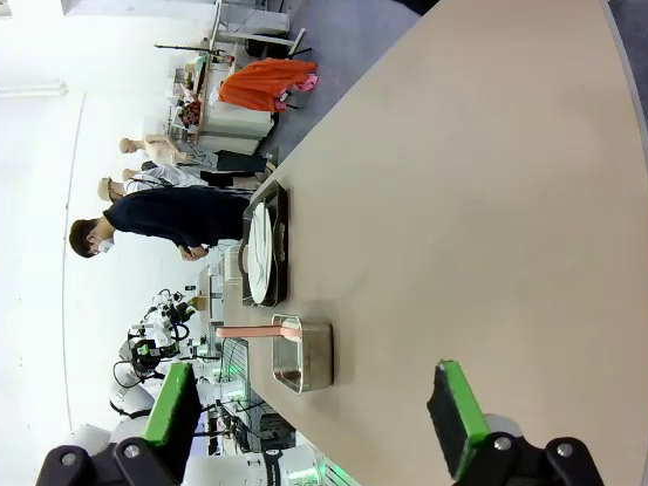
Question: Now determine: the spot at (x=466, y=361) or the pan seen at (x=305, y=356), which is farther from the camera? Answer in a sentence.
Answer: The more distant is the pan seen at (x=305, y=356).

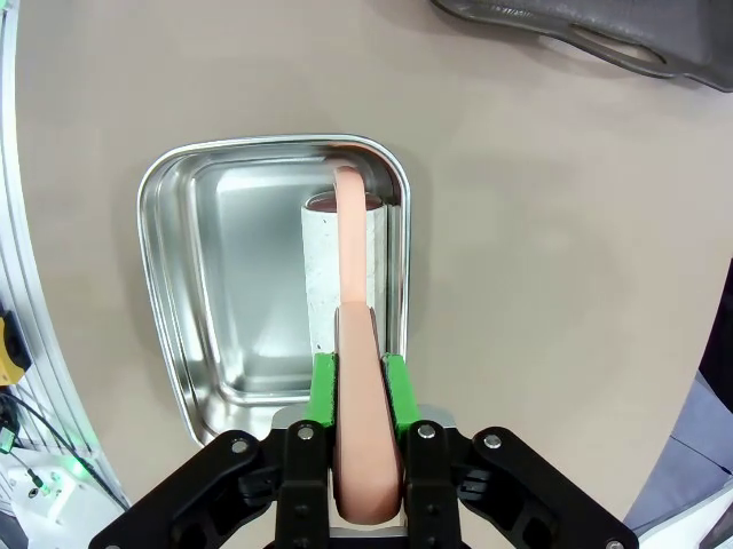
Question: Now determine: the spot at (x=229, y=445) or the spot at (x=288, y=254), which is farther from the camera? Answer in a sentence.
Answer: The more distant is the spot at (x=288, y=254).

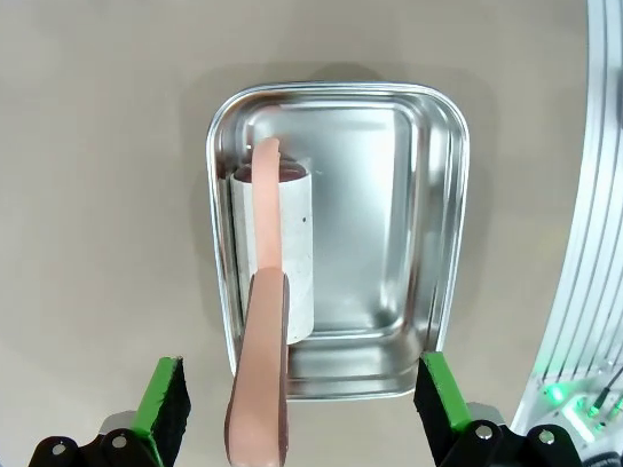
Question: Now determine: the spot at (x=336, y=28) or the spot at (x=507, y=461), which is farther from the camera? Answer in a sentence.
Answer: The more distant is the spot at (x=336, y=28).

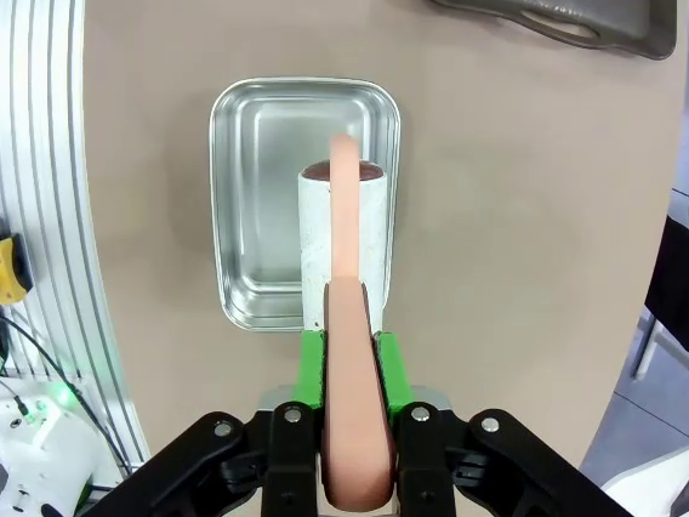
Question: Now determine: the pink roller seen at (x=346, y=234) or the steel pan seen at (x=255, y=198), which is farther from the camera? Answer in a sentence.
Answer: The more distant is the steel pan.

